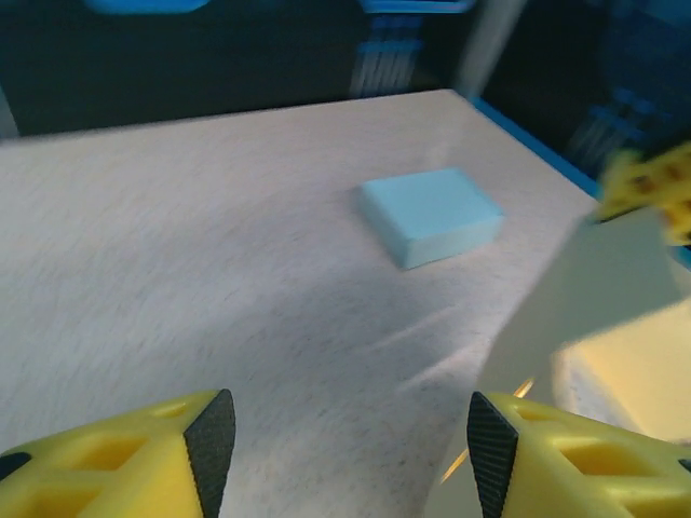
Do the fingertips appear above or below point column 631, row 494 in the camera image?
The fingertips appear above point column 631, row 494 in the camera image.

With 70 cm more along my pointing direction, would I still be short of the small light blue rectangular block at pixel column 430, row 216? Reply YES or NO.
NO

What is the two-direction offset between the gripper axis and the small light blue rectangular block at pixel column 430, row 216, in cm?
To line the gripper up with the small light blue rectangular block at pixel column 430, row 216 in its own frame, it should move 8.9 cm right and 10.5 cm down.

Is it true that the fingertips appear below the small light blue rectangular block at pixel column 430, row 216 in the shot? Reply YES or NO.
YES.

